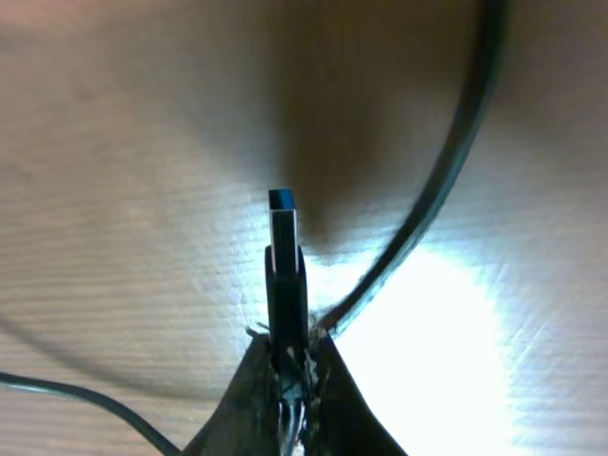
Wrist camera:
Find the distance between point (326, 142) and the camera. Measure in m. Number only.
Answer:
0.111
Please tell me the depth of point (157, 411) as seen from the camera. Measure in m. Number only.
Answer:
0.165
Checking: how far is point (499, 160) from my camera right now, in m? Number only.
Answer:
0.105
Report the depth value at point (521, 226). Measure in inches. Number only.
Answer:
4.4
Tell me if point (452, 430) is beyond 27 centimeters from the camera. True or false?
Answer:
False
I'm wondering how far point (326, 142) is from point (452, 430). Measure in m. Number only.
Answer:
0.106
